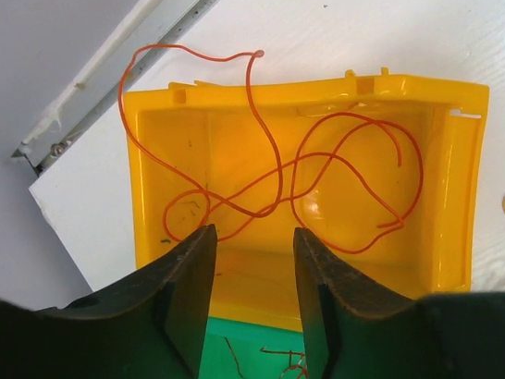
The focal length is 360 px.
**Question:** my fingertips and the yellow bin near (451, 197): how far apart? [cm] Format: JSON
**Answer:** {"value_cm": 10}

